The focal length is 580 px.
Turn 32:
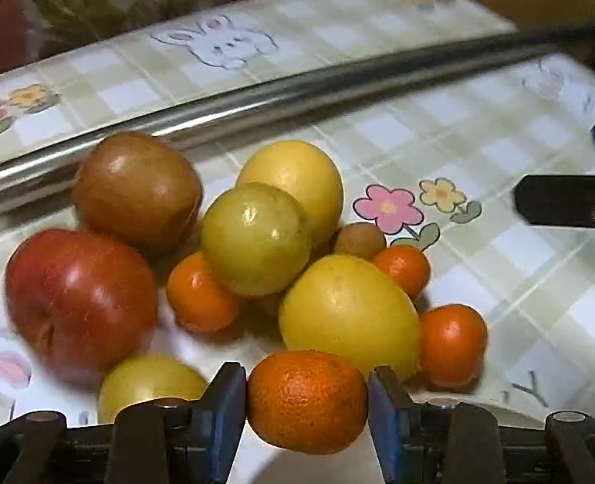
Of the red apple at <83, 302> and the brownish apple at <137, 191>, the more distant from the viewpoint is the brownish apple.
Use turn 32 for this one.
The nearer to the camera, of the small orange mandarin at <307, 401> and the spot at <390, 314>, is the small orange mandarin at <307, 401>.
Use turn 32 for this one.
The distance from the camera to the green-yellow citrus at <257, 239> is 22.6cm.
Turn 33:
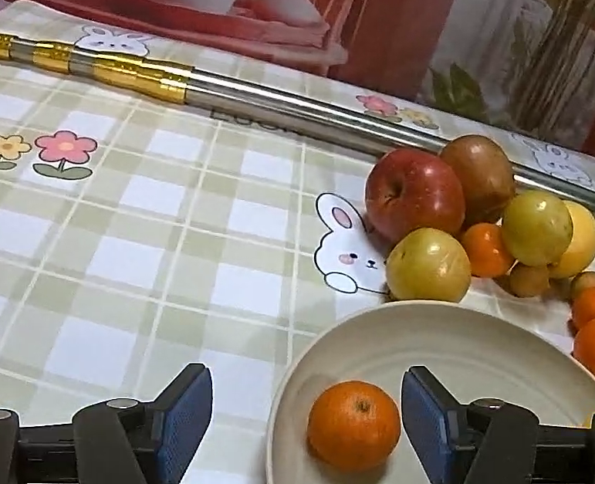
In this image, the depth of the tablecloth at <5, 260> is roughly 27.0cm.
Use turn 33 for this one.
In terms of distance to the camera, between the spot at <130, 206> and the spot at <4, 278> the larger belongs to the spot at <130, 206>.
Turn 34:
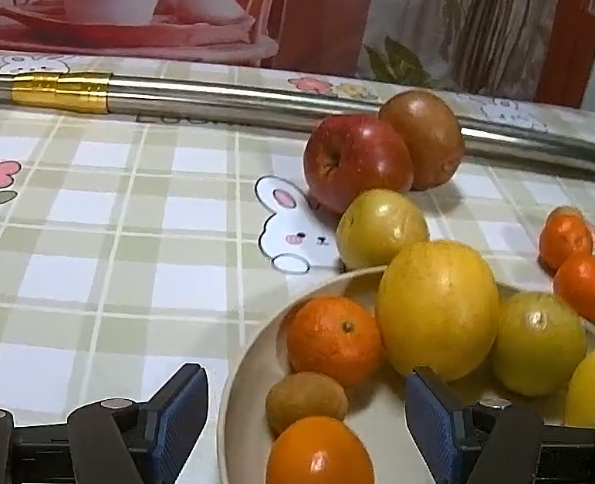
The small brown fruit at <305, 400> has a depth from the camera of 20.0cm.
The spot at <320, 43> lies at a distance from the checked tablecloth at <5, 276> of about 57.8cm.
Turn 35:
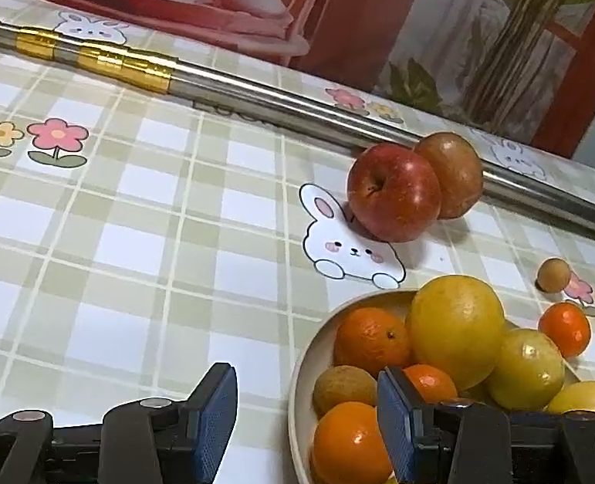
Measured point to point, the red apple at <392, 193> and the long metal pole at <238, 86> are 16.3cm apart.
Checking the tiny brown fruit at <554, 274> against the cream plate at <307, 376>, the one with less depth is the cream plate.
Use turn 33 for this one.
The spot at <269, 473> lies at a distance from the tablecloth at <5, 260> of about 17.6cm.
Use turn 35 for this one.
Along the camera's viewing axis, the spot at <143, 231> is 31.8cm out.
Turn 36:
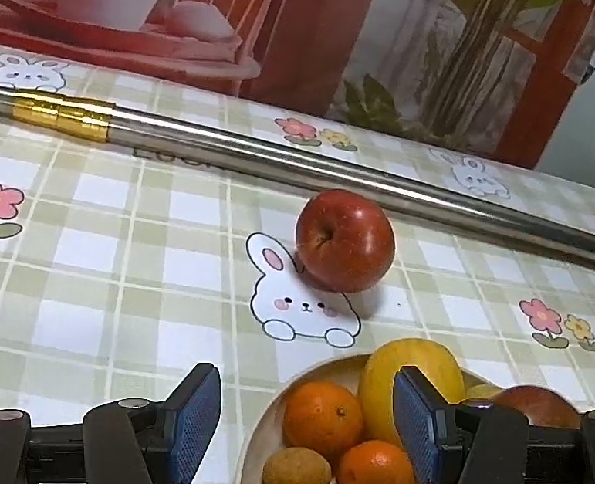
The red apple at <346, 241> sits 34.6cm from the camera.
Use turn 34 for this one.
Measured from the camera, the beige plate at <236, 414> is 19.4cm away.
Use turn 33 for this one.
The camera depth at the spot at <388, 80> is 77.0cm.
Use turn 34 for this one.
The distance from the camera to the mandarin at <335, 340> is 21.7cm.
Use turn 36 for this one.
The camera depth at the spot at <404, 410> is 12.7cm.
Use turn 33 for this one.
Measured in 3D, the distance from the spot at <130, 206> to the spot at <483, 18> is 58.5cm.
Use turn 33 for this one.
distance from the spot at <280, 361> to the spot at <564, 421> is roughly 15.4cm
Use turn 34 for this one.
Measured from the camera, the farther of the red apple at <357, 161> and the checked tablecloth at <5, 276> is the red apple.
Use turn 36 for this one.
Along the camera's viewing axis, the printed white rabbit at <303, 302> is 35.8cm out.
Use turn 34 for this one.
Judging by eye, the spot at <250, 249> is 30.8cm from the camera.
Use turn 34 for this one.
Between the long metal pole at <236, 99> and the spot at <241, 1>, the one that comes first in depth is the long metal pole at <236, 99>.
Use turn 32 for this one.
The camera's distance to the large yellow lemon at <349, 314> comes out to 22.3cm.
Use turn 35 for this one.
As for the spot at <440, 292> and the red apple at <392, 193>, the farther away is the red apple at <392, 193>.
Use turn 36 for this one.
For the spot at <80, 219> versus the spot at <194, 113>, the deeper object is the spot at <194, 113>.
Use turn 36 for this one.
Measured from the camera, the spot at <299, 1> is 69.0cm away.
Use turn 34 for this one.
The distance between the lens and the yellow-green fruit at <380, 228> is 27.9cm.
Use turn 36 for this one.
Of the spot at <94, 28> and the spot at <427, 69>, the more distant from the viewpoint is the spot at <427, 69>.
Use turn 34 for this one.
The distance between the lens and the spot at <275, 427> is 20.0cm.
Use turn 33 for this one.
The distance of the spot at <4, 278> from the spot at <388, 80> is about 62.4cm.
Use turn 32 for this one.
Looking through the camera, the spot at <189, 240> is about 29.3cm away.
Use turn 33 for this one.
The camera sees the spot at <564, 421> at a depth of 27.4cm.
